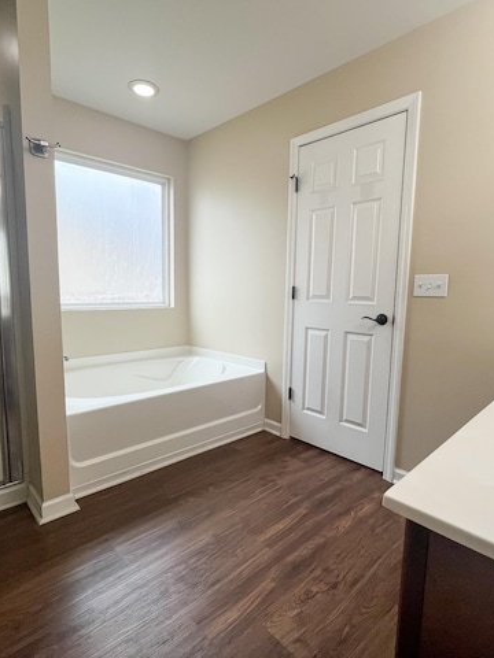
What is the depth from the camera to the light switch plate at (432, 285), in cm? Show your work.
Opposite edges: (413, 285), (448, 285)
Real size across the line of sight: about 17.9 cm
Size in the image = 448 - 413 = 35 px
Focal length: about 350 px
Distance = focal length * real size / size in the image = 350 * 17.9 / 35 = 179.0 cm
